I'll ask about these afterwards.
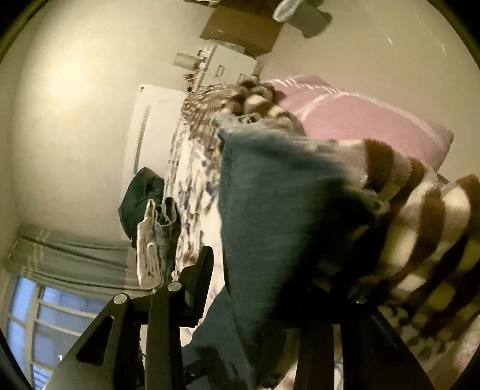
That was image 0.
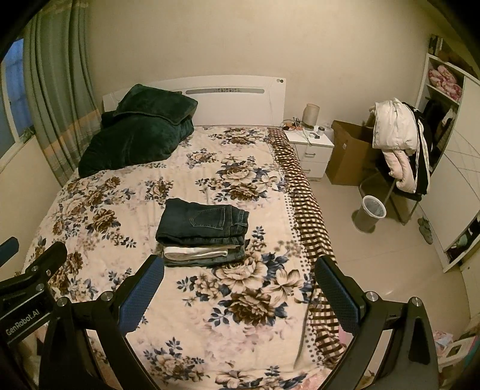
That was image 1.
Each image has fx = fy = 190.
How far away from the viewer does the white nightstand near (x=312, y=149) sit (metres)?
1.44m
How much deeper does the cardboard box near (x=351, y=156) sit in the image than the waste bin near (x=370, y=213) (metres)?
0.29m
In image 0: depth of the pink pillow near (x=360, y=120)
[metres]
0.15m
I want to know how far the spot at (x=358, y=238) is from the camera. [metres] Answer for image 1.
1.28m
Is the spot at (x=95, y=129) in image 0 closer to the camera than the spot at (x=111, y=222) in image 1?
No
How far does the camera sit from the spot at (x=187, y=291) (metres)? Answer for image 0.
0.07m
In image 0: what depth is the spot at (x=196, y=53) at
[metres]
1.67m
